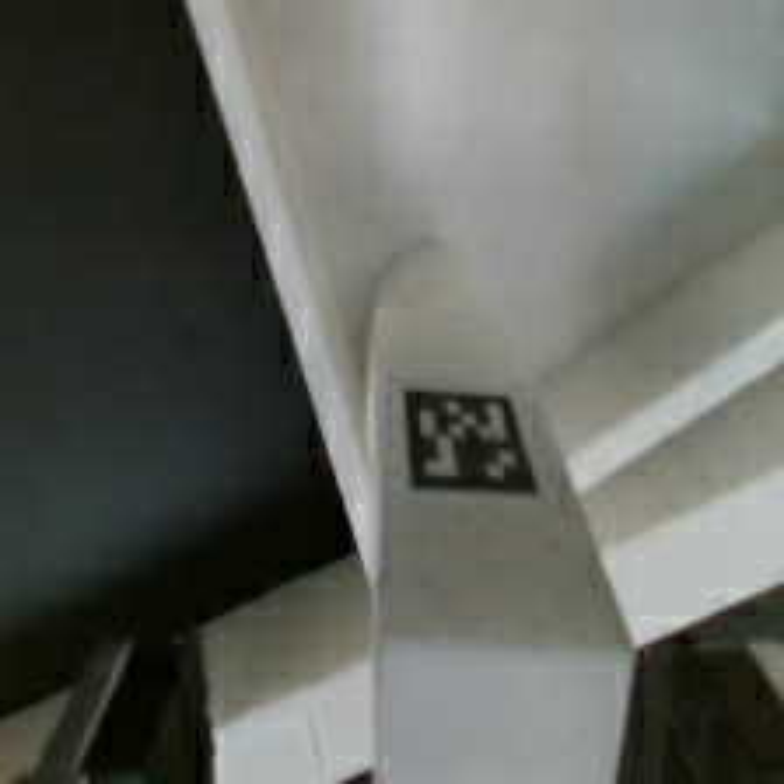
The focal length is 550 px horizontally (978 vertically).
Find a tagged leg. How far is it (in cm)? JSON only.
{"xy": [467, 449], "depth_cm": 8.9}
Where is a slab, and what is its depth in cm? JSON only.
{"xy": [526, 176], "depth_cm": 14.3}
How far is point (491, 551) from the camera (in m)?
0.074
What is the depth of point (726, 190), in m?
0.145
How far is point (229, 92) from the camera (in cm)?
11.0
